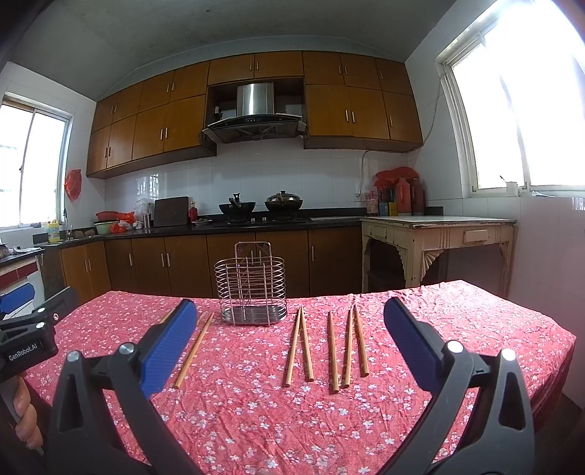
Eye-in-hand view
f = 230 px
**What's the distance from my viewpoint to pixel [119, 153]? Reply in plain English.**
Looks like 1.66 m.

**Which one is deeper in the image, pixel [287, 156] or pixel [371, 409]? Reply in plain English.**
Pixel [287, 156], by depth.

**How big is the depth gap between pixel [146, 198] and pixel [142, 270]? Reply in plain English.**
About 0.49 m further away.

**What's the camera's distance to pixel [302, 87]? Reply in plain English.**
Estimated at 1.81 m.

